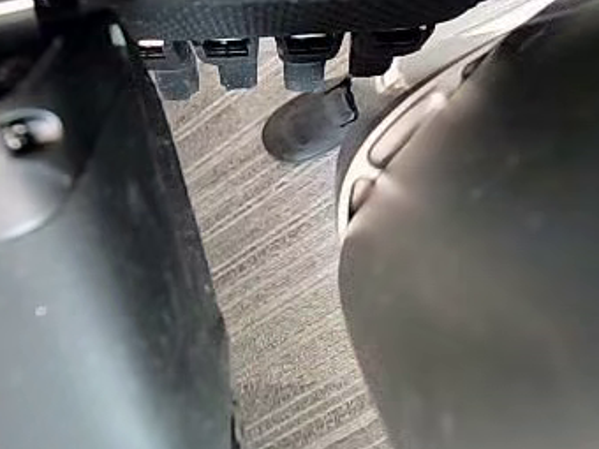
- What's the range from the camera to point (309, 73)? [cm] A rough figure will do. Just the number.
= 13
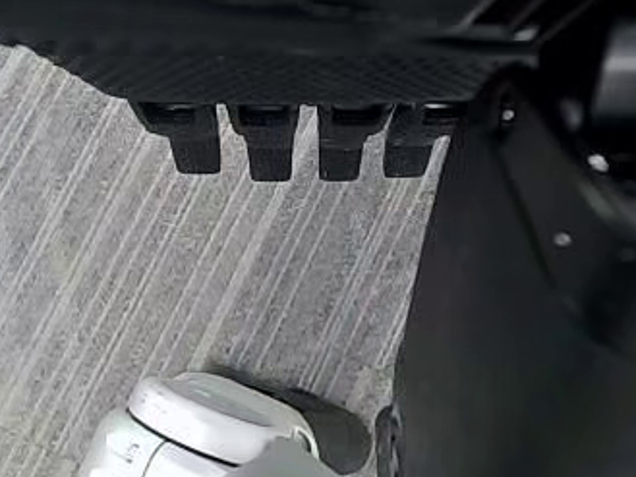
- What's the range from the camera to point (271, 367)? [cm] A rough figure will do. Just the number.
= 59
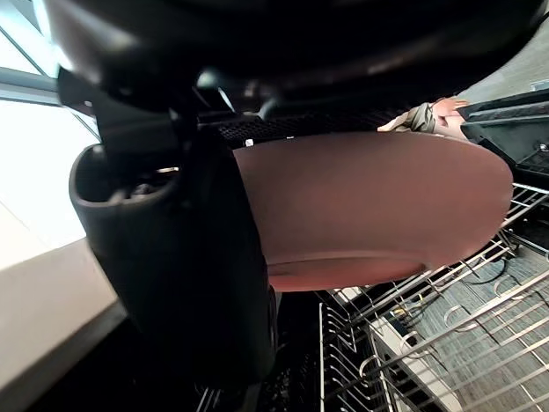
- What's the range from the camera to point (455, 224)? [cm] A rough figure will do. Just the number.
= 9
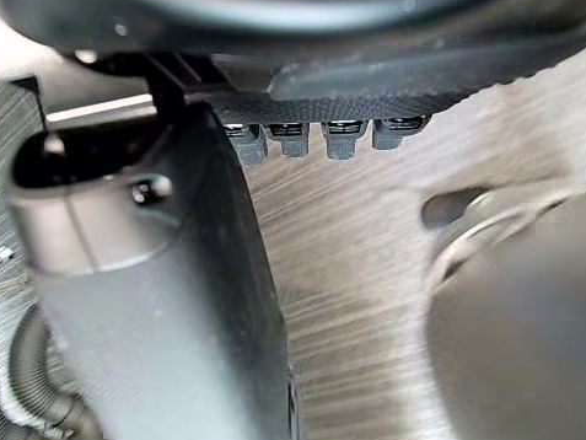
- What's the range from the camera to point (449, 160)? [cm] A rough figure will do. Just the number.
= 53
